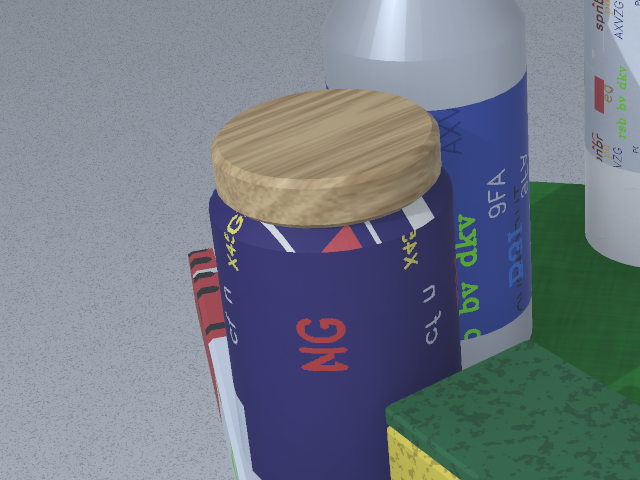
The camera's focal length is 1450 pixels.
camera depth of the spot at (447, 403) ... 417mm
viewer distance to the spot at (531, 168) ... 2083mm
closer to camera (the spot at (438, 269) vs the spot at (102, 91)) ... the spot at (438, 269)
front-most of the spot at (545, 298), the jar seen at (332, 275) ... the jar seen at (332, 275)
the spot at (421, 32) camera distance ... 446mm
the spot at (248, 307) observed depth ... 417mm
